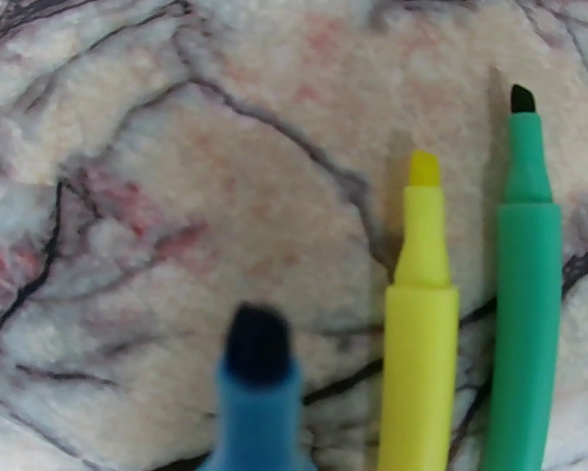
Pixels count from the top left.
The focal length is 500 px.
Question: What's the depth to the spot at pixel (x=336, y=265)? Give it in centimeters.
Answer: 10.1 centimetres

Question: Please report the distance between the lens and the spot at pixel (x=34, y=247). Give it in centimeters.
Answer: 9.4 centimetres

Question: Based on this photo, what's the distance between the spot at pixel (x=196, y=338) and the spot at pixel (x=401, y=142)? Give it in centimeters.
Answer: 5.9 centimetres

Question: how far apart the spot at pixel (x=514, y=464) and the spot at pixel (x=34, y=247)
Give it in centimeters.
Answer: 11.5 centimetres

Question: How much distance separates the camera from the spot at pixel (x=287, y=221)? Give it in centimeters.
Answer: 10.0 centimetres

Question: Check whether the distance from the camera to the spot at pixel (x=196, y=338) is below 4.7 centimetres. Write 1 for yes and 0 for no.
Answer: 0

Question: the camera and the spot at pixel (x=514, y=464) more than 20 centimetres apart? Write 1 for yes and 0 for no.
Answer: 0

